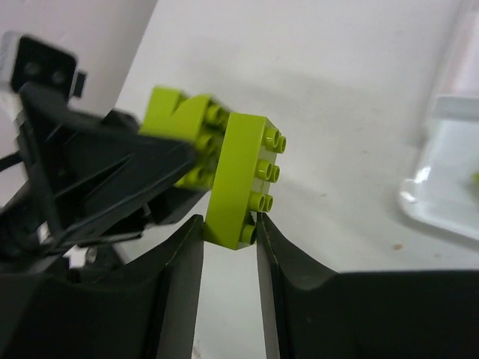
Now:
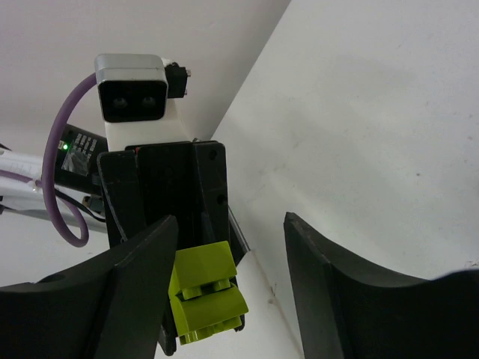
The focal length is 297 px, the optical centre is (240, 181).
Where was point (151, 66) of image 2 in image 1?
moved
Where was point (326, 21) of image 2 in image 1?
[194, 37]
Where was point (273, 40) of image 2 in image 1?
[139, 58]
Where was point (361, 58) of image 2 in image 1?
[238, 76]
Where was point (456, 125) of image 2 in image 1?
[347, 141]
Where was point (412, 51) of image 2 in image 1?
[288, 67]
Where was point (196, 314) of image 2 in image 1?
moved
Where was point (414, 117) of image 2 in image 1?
[305, 135]
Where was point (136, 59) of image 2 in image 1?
moved
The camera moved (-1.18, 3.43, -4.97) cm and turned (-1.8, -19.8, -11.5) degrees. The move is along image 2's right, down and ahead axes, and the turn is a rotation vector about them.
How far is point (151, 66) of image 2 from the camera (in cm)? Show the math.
Match in image 1: it moved, so can't triangulate
Estimated depth: about 18.7 cm
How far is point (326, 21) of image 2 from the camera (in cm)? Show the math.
Match in image 1: (194, 37)
Lens distortion: small
Corrected for the turn = (194, 37) rotated by (1.8, 19.8, 11.5) degrees = (329, 26)
Shift in y = 26 - 21 = 5 px, too small to triangulate
Estimated depth: about 46.3 cm
